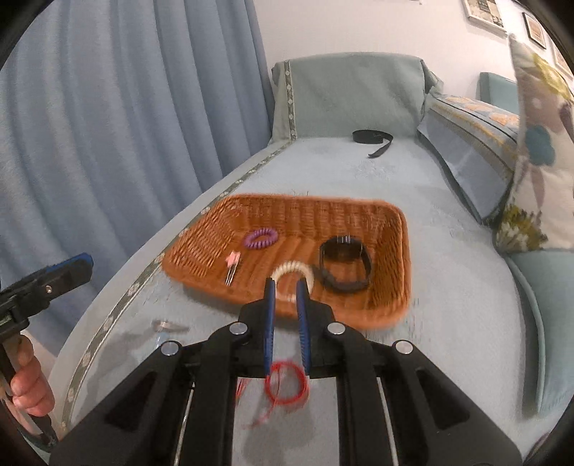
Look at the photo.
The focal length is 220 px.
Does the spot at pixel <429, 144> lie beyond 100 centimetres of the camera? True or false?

false

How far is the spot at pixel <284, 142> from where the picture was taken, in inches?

39.9 inches

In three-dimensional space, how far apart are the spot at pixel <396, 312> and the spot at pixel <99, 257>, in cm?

61.4 centimetres

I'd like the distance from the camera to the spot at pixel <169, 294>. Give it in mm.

299 millimetres

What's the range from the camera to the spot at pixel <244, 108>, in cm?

91.1 centimetres

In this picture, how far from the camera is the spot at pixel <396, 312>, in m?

0.156 metres

